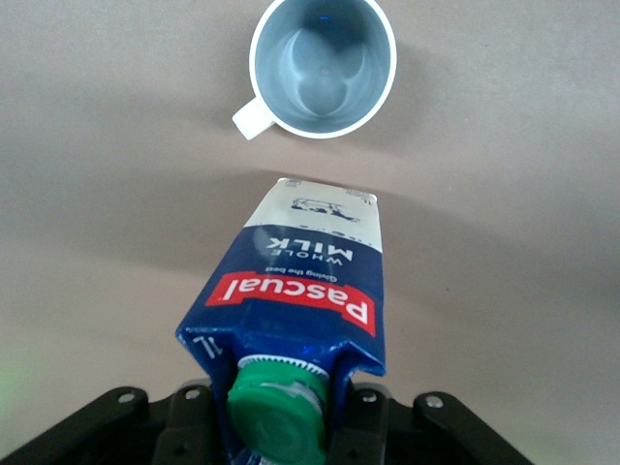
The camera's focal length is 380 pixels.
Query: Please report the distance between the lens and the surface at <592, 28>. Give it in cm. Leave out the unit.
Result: 27.0
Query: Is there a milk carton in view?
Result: Yep
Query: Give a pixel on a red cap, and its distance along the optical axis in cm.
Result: Red cap not visible
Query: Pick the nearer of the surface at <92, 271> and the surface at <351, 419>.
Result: surface at <351, 419>
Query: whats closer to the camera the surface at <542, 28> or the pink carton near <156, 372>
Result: Not found
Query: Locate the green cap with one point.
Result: <276, 411>
